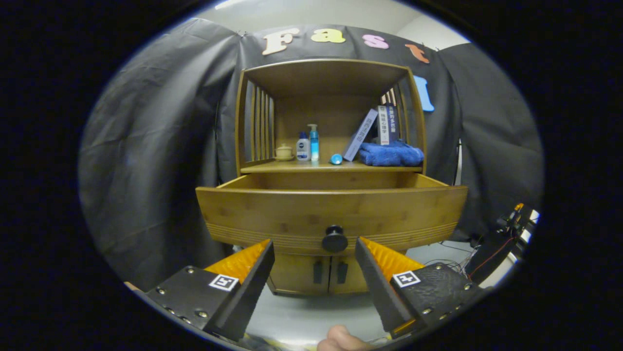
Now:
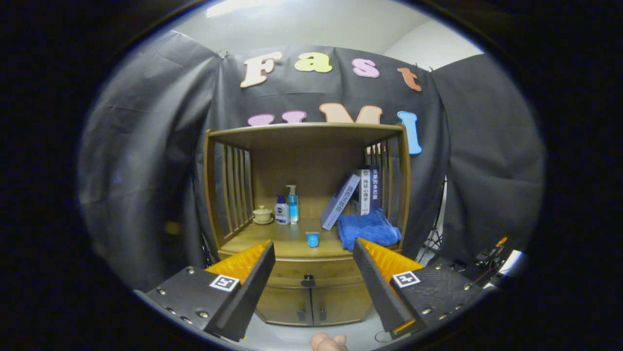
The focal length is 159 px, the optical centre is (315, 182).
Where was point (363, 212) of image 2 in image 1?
[383, 143]
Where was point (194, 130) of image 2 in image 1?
[219, 89]
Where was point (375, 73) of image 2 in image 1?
[385, 45]
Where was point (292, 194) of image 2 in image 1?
[313, 131]
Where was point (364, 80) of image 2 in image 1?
[375, 50]
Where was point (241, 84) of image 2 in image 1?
[263, 52]
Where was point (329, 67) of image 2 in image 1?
[342, 39]
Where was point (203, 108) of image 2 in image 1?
[228, 72]
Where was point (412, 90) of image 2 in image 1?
[420, 62]
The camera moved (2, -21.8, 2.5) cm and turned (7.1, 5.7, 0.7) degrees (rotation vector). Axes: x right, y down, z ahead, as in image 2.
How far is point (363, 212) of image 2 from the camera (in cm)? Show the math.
In image 1: (383, 143)
Lens distortion: too large to triangulate
Estimated depth ≈ 55.1 cm
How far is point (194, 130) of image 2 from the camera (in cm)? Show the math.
In image 1: (219, 89)
Lens distortion: too large to triangulate
Estimated depth ≈ 61.9 cm
